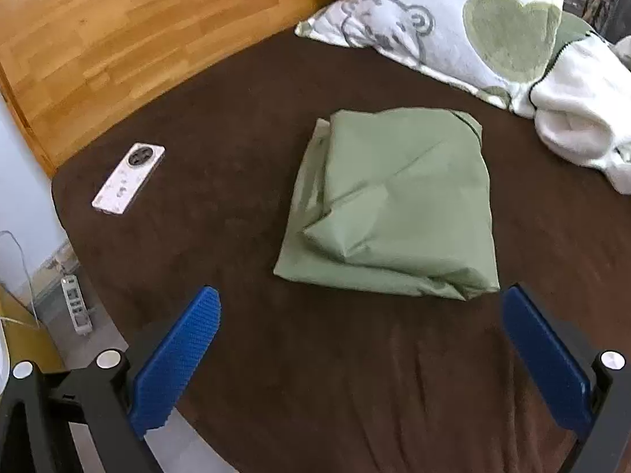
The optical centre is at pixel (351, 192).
**Question:** In centimeters, what is the displacement from the camera's optical center to the white remote? Use the axes x right, y down, z forward.
**Answer:** (-39.4, -1.7, 51.7)

